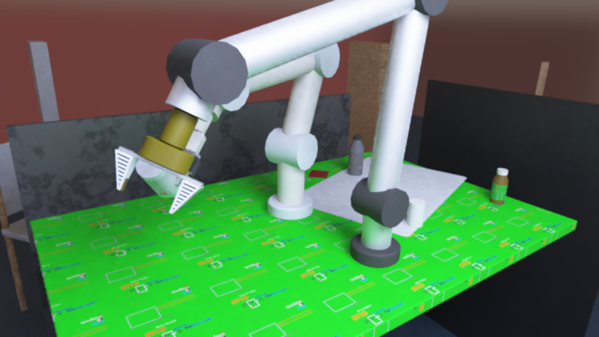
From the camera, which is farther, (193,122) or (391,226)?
(391,226)

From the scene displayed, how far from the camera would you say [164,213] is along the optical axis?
3.907 feet

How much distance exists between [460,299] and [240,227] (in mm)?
1336

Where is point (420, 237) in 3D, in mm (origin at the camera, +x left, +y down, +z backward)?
(-312, 179, -1094)

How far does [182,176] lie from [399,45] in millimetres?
502

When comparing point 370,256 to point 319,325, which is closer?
point 319,325

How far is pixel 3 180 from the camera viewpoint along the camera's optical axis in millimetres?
1954

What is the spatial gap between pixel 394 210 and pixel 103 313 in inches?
24.10

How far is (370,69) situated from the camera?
111.60 inches

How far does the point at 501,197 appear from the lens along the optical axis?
1.301 meters

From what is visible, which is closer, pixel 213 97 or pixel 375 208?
pixel 213 97

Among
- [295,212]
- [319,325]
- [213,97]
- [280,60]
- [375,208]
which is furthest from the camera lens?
[295,212]

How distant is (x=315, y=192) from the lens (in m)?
1.363

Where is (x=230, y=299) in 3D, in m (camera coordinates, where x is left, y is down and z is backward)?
(0.136, 0.257, -0.833)

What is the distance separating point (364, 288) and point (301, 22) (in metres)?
0.539

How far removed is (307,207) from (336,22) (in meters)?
0.588

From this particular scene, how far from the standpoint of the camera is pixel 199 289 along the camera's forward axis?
0.860m

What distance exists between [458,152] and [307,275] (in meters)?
1.199

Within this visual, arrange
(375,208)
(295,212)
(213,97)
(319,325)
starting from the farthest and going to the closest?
(295,212), (375,208), (319,325), (213,97)

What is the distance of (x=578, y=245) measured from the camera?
1517mm

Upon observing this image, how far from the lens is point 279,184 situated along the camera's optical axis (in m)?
1.178

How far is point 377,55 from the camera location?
2763 mm

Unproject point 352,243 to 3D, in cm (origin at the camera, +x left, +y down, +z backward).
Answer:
(-12.4, 17.5, -98.6)
